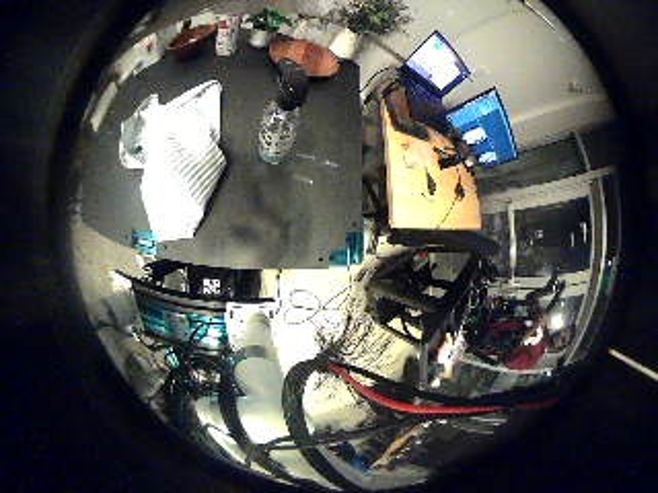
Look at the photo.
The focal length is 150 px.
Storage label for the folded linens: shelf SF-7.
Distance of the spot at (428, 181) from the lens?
26.7 inches
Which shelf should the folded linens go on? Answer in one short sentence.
The folded linens should go on shelf SF-7.
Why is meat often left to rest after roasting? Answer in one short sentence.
Resting helps the meat keep more of its juices when it is cut.
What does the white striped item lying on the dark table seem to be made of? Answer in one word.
Fabric
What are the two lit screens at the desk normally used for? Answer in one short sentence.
They are normally used to display what a computer is showing.
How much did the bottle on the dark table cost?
The photo can't show what the bottle cost.
